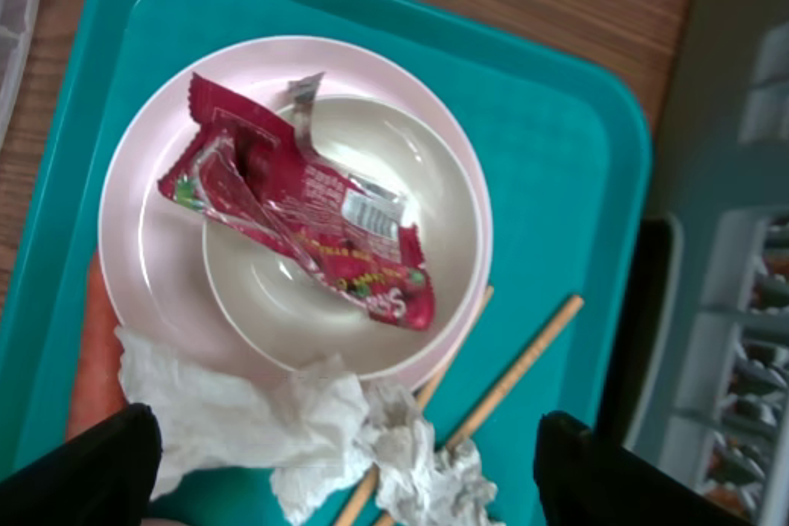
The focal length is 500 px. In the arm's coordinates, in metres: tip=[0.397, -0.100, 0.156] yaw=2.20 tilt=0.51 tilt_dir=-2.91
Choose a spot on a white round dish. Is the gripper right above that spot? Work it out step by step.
White round dish: pixel (151, 233)
Where the gripper would land: (282, 327)
Gap right in the picture: about -0.061 m
Gap up in the picture: about 0.045 m
Picture right, in the arm's axes = (cos(yaw), sin(yaw)) = (cos(2.20), sin(2.20)) = (-0.589, 0.808)
Picture up, in the arm's axes = (-sin(yaw), cos(yaw)) = (-0.808, -0.589)
Move = gap right * picture right + gap up * picture up = -0.061 * (-0.589, 0.808) + 0.045 * (-0.808, -0.589) = (0.000, -0.076) m
Goal = tip + move = (0.397, -0.100) + (0.000, -0.076) = (0.397, -0.176) m
Distance to move = sqrt(0.000^2 + (-0.076)^2) = 0.076 m
Lined up (within 0.02 m)? 0.076 >= 0.02, so no
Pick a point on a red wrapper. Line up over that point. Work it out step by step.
Red wrapper: pixel (262, 186)
Where the gripper would land: (282, 327)
Gap right in the picture: about -0.011 m
Gap up in the picture: about 0.063 m
Picture right, in the arm's axes = (cos(yaw), sin(yaw)) = (cos(2.20), sin(2.20)) = (-0.589, 0.808)
Picture up, in the arm's axes = (-sin(yaw), cos(yaw)) = (-0.808, -0.589)
Move = gap right * picture right + gap up * picture up = -0.011 * (-0.589, 0.808) + 0.063 * (-0.808, -0.589) = (-0.044, -0.046) m
Goal = tip + move = (0.397, -0.100) + (-0.044, -0.046) = (0.353, -0.146) m
Distance to move = sqrt((-0.044)^2 + (-0.046)^2) = 0.064 m
Lined up to begin with (within 0.02 m)? 0.064 >= 0.02, so no
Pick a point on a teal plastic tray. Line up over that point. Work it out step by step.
Teal plastic tray: pixel (549, 116)
Where the gripper would land: (282, 327)
Gap right in the picture: about 0.151 m
Gap up in the picture: about 0.116 m
Picture right, in the arm's axes = (cos(yaw), sin(yaw)) = (cos(2.20), sin(2.20)) = (-0.589, 0.808)
Picture up, in the arm's axes = (-sin(yaw), cos(yaw)) = (-0.808, -0.589)
Move = gap right * picture right + gap up * picture up = 0.151 * (-0.589, 0.808) + 0.116 * (-0.808, -0.589) = (-0.183, 0.054) m
Goal = tip + move = (0.397, -0.100) + (-0.183, 0.054) = (0.214, -0.046) m
Distance to move = sqrt((-0.183)^2 + 0.054^2) = 0.191 m
Lined up to begin with (within 0.02 m)? 0.191 >= 0.02, so no
